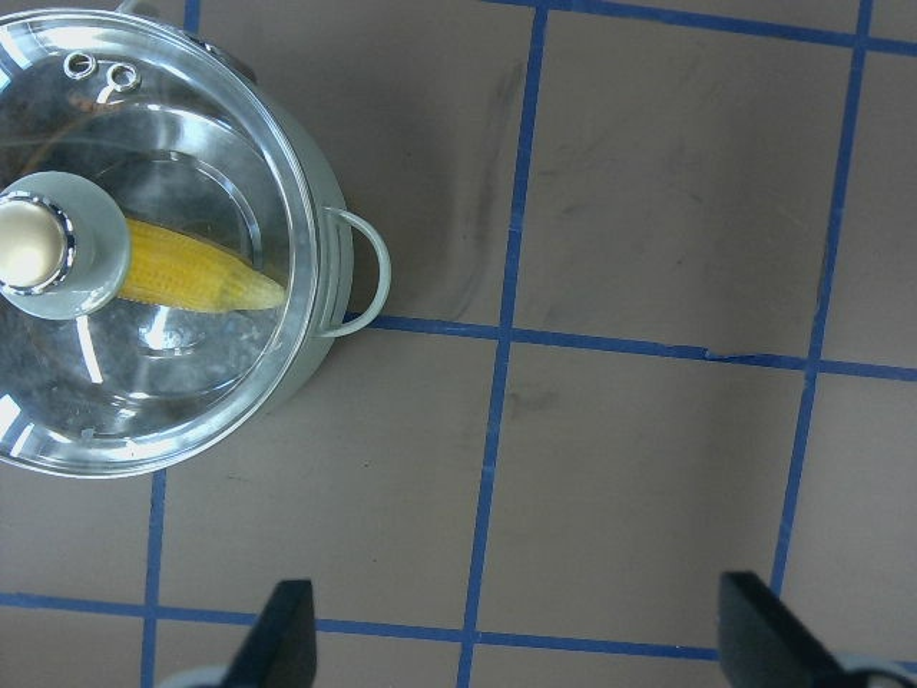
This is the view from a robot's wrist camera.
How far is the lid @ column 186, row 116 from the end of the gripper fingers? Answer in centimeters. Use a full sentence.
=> From the end effector fingertips to the lid @ column 186, row 116 it is 34.5 centimeters.
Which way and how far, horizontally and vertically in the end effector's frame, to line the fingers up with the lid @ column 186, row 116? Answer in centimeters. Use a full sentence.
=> In the gripper's frame, pointing the fingers straight at the lid @ column 186, row 116 calls for a shift of 17.4 centimeters left and 17.0 centimeters up.
